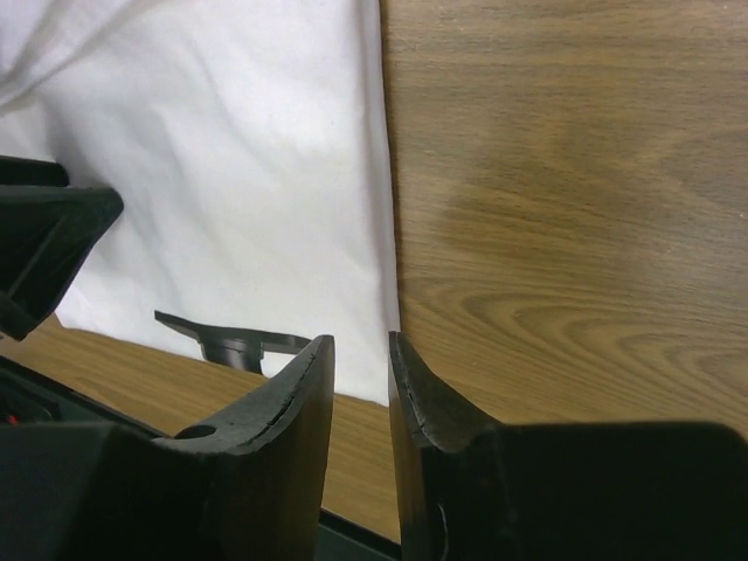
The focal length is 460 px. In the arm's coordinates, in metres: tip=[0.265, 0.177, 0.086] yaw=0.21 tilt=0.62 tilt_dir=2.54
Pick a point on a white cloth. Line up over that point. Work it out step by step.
White cloth: pixel (229, 116)
Spot straight below the gripper: (425, 275)
Error right in the picture ≈ -0.083 m
Error up in the picture ≈ 0.064 m
Picture right, in the arm's axes = (cos(yaw), sin(yaw)) = (cos(0.21), sin(0.21)) = (0.978, 0.208)
Picture up, in the arm's axes = (-sin(yaw), cos(yaw)) = (-0.208, 0.978)
Move = error right × picture right + error up × picture up = -0.083 × (0.978, 0.208) + 0.064 × (-0.208, 0.978) = (-0.094, 0.045) m
Goal = tip + move = (0.265, 0.177) + (-0.094, 0.045) = (0.171, 0.222) m
Length of the move = √((-0.094)² + 0.045²) = 0.104 m
Lined up before moving (within 0.02 m)? 0.104 ≥ 0.02, so no
